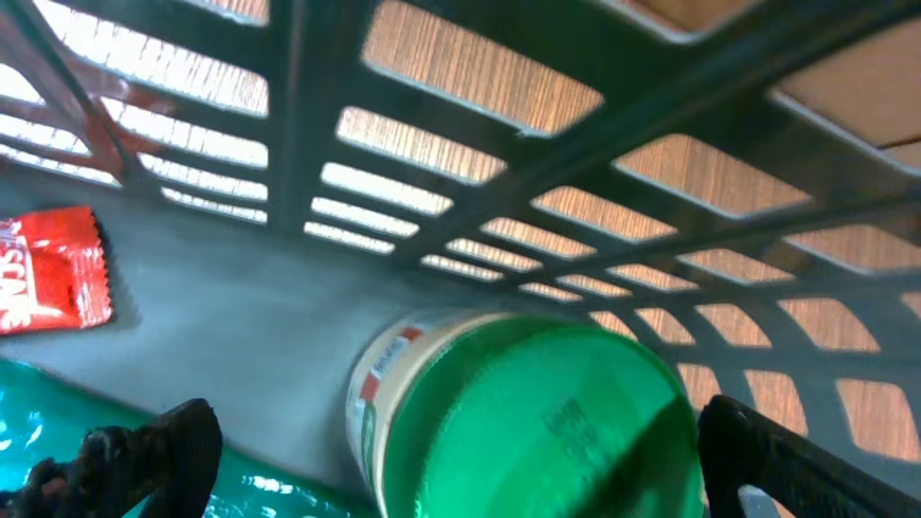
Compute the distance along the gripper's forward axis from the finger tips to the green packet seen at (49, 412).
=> 0.022 metres
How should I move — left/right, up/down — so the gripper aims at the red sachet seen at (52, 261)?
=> 0.113 metres to the left, then 0.015 metres up
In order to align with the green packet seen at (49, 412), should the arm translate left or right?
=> left
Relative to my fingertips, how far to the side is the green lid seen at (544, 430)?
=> 0.016 metres to the right
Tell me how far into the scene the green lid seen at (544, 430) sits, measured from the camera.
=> 0.087 metres
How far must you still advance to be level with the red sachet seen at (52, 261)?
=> 0.044 metres
